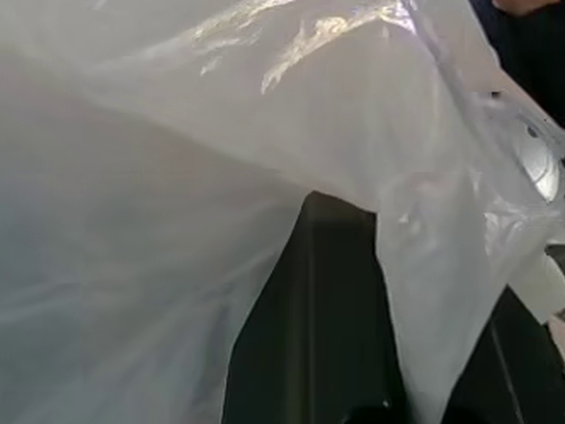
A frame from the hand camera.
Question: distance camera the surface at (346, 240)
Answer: Its depth is about 7.1 cm.

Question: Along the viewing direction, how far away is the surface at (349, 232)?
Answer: 7.2 cm or so.

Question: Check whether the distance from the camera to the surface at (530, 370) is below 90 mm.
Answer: Yes

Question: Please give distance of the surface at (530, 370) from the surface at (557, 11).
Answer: 98.9 cm or so.

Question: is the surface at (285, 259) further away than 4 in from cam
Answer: No

